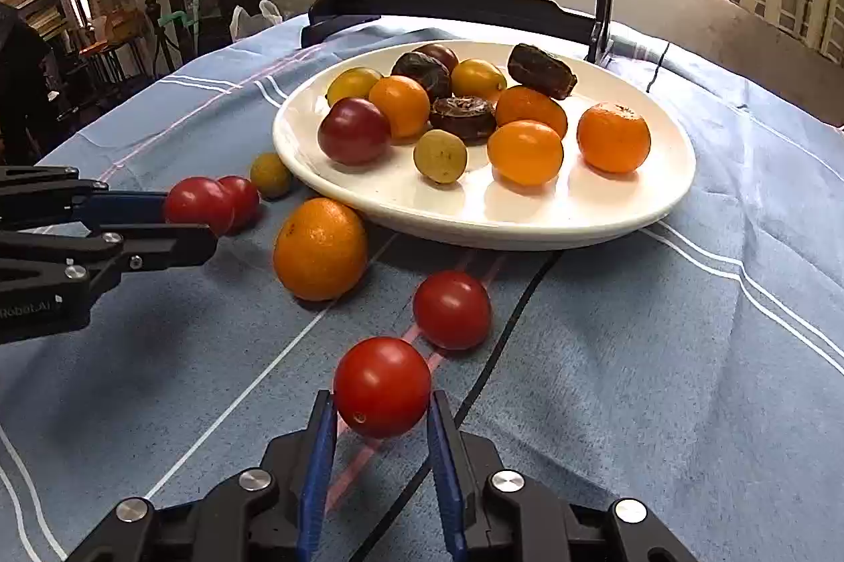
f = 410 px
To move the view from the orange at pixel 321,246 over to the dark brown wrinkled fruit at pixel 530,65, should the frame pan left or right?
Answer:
right
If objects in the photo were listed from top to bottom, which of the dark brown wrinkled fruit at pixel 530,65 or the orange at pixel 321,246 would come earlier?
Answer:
the dark brown wrinkled fruit
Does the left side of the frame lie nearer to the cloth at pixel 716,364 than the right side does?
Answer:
no
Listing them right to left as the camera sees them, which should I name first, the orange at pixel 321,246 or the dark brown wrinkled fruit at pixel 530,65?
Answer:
the dark brown wrinkled fruit
